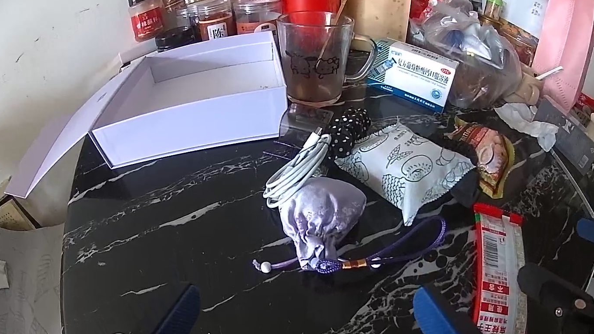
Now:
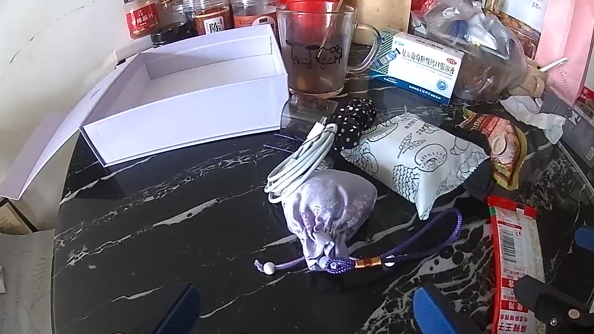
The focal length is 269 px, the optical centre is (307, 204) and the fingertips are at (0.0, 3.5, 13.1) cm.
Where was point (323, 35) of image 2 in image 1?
[321, 46]
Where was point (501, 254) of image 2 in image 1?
[483, 259]
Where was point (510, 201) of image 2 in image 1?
[496, 208]
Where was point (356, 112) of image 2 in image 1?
[349, 123]
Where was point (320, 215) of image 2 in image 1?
[312, 221]
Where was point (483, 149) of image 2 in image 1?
[469, 159]
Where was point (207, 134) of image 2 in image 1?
[210, 140]
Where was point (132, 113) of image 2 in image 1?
[139, 119]
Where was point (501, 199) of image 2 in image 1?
[487, 207]
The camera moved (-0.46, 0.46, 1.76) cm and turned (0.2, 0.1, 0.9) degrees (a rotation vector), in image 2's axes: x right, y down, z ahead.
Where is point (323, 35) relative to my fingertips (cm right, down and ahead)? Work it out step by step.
Match in image 1: (321, 46)
Lens distortion: too large to triangulate
Depth ≈ 22.9 cm
Right of the camera ≈ 1.5 cm
Down from the camera ≈ -16.9 cm
From the fingertips = (right, down, depth) − fingertips = (1.5, -16.9, 22.9) − (0.0, 3.5, 13.1) = (1.5, -20.4, 9.8) cm
Would the fingertips close on that exact spot? no
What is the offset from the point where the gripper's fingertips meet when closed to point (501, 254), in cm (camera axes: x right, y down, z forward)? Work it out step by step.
Match in image 1: (483, 259)
Lens distortion: too large to triangulate
Depth ≈ 16.4 cm
Right of the camera ≈ 14.9 cm
Down from the camera ≈ 3.8 cm
From the fingertips = (right, down, depth) − fingertips = (14.9, 3.8, 16.4) − (0.0, 3.5, 13.1) = (14.9, 0.3, 3.3) cm
Would the fingertips close on that exact spot? no
